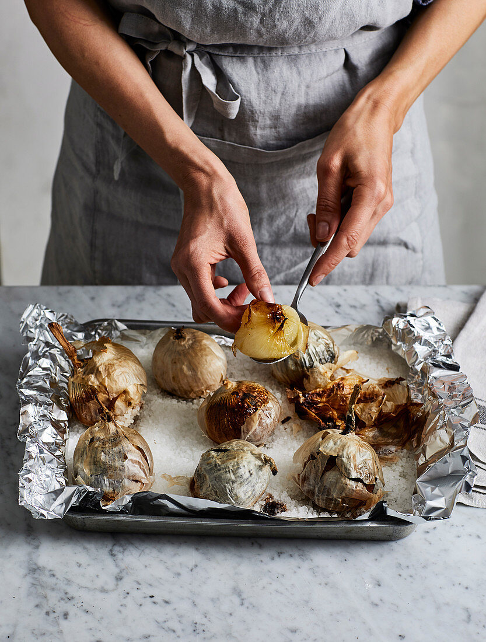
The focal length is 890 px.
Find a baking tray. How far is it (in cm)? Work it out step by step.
Position in the image: (224, 524)
Edges: (68, 511), (404, 537)
Apparent size = sqrt((404 - 68)**2 + (537 - 511)**2) = 337 px
Actual size ~ 30.5 cm
Depth = focal length * actual size / apparent size = 890 * 30.5 / 337 = 80.5 cm
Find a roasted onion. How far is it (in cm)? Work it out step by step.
Position in the image: (340, 468)
Edges: (346, 513), (354, 386)
Apparent size = sqrt((354 - 346)**2 + (513 - 386)**2) = 127 px
Actual size ~ 11.7 cm
Depth = focal length * actual size / apparent size = 890 * 11.7 / 127 = 82.0 cm
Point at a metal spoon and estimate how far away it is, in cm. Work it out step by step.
Position in the image: (307, 273)
Edges: (268, 364), (350, 189)
Apparent size = sqrt((350 - 268)**2 + (364 - 189)**2) = 193 px
Actual size ~ 20.5 cm
Depth = focal length * actual size / apparent size = 890 * 20.5 / 193 = 94.5 cm
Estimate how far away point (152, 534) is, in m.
0.838
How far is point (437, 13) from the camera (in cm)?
105.6
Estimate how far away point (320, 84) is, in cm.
105.3
